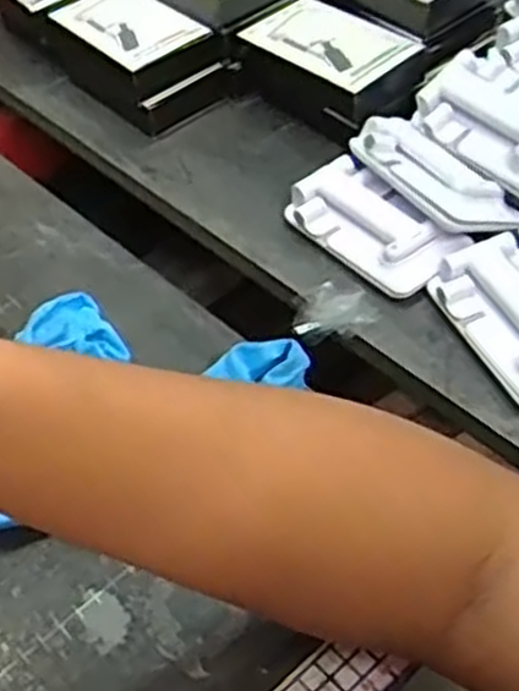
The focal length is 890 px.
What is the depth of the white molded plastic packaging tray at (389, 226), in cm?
55.1
